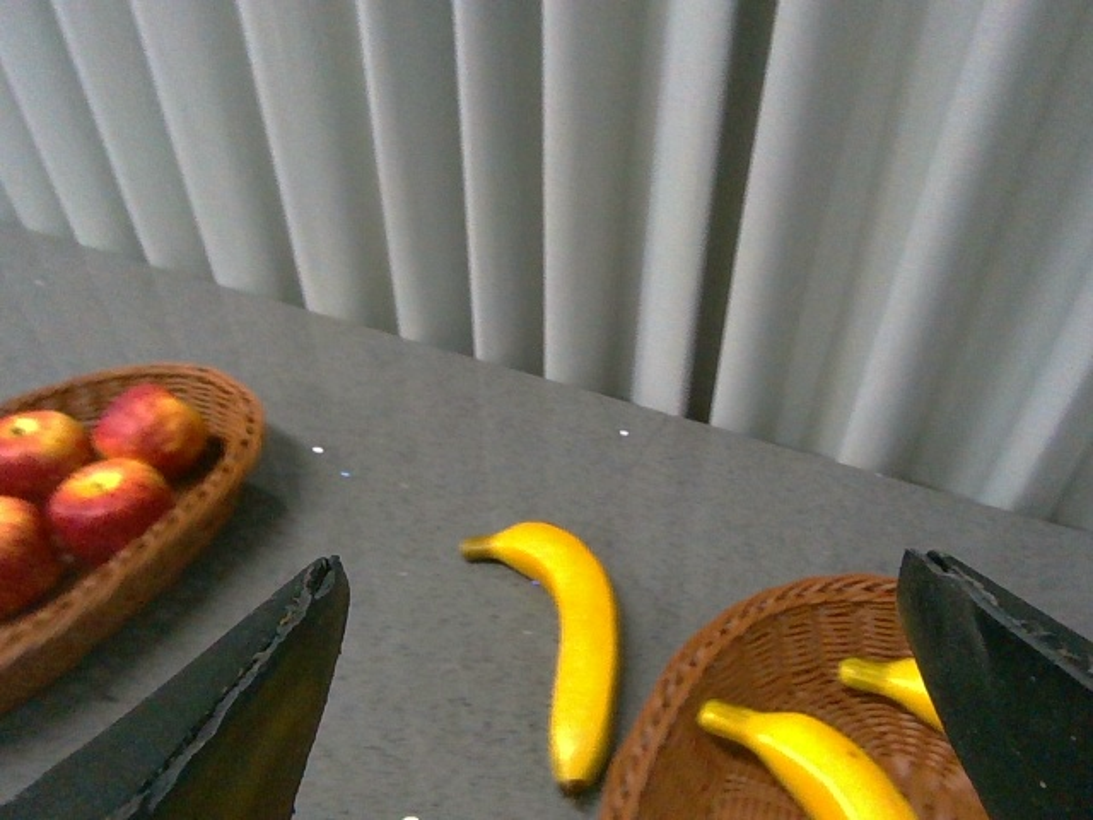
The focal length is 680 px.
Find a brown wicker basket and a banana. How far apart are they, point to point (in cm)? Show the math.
Brown wicker basket: at (46, 639), depth ≈ 35.1 cm
Banana: at (822, 767), depth ≈ 31.3 cm
Difference across the image ≈ 39.2 cm
Depth difference = 35.1 − 31.3 = 3.8 cm
Total distance = √(difference across the image² + depth difference²) = √(39.2² + 3.8²) = 39.4 cm
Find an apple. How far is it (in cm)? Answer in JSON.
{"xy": [111, 499], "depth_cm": 42.7}
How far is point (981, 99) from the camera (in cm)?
41.4
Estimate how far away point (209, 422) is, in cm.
55.9
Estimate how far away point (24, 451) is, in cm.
47.2
